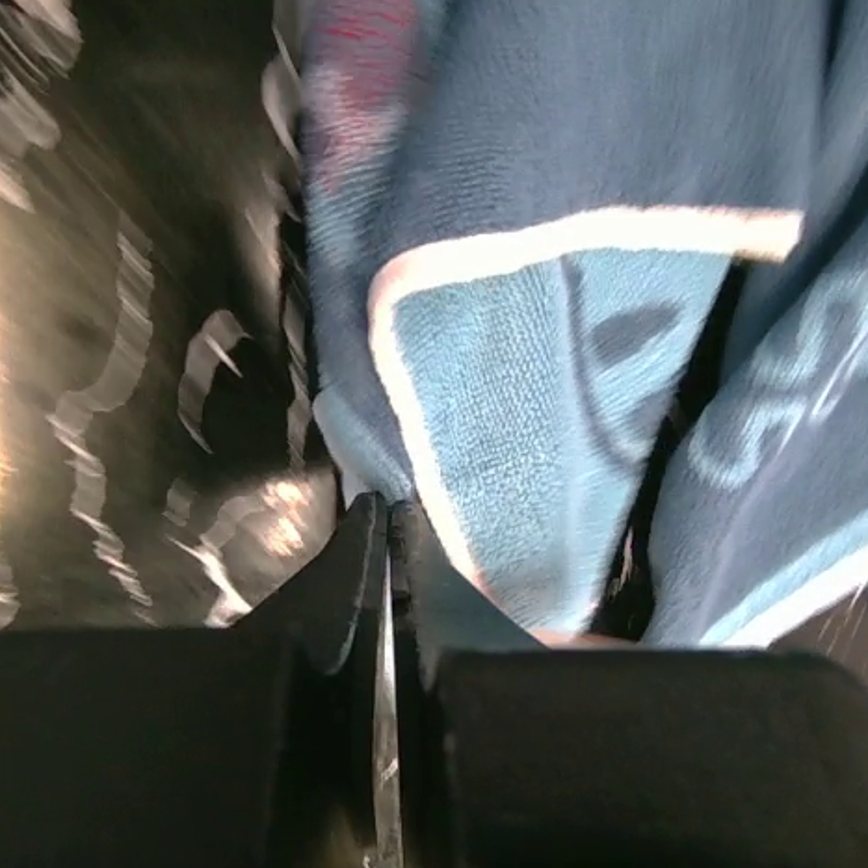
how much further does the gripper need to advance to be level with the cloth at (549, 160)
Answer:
40 mm
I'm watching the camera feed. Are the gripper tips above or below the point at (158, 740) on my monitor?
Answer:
above
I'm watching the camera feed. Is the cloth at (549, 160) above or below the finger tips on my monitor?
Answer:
above
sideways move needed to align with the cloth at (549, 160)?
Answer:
28 mm right
